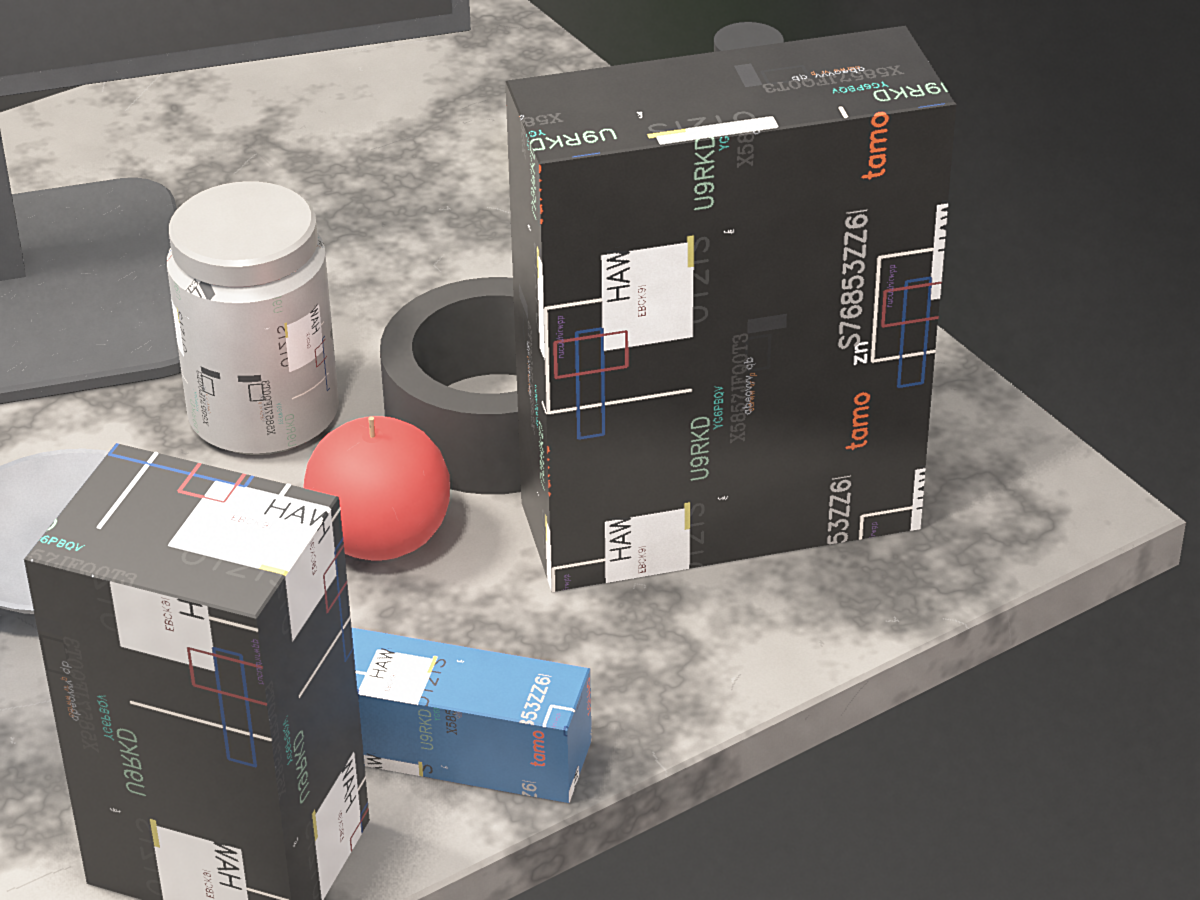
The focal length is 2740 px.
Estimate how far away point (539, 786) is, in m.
1.12
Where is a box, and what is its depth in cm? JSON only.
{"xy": [202, 680], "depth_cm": 98.5}
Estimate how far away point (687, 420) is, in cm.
117.5
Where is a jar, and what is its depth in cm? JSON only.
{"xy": [252, 317], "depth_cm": 123.7}
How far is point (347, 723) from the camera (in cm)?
106.4
